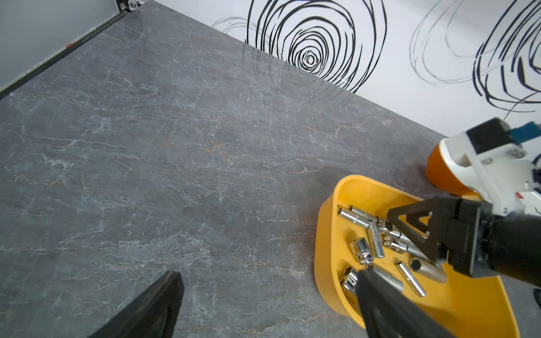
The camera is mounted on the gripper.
Question: From the wrist camera's view, if the gripper slides right, is it moving toward or away from the long socket at pixel (408, 276)?
Options: toward | away from
Answer: toward

Question: From the camera's view, which side of the gripper, right or left, is opposite the side the slim socket at pixel (344, 213) is on?
Options: left | right
Answer: left

Question: If the long socket at pixel (408, 276) were shoved to the right across the picture, would it head toward the edge or the middle?
Options: the edge | the middle
Answer: the edge

